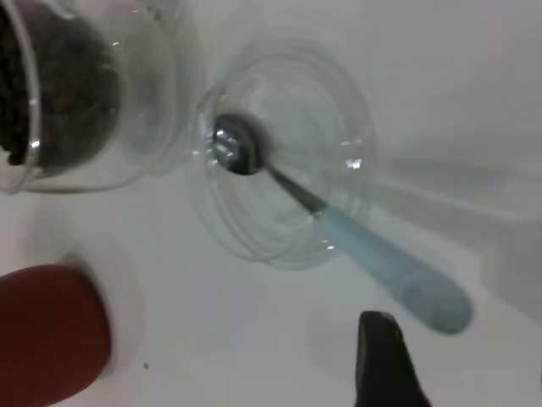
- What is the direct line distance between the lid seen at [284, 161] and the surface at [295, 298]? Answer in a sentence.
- The straight-line distance between the lid seen at [284, 161] and the surface at [295, 298] is 6.0 centimetres.
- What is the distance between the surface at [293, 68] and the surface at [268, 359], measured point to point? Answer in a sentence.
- The straight-line distance between the surface at [293, 68] and the surface at [268, 359] is 13.5 centimetres.
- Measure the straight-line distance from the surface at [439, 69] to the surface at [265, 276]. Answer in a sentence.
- A string stretched from the surface at [439, 69] to the surface at [265, 276] would measure 11.8 centimetres.
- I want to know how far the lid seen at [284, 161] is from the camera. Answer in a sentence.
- The lid seen at [284, 161] lies at roughly 21.6 centimetres from the camera.
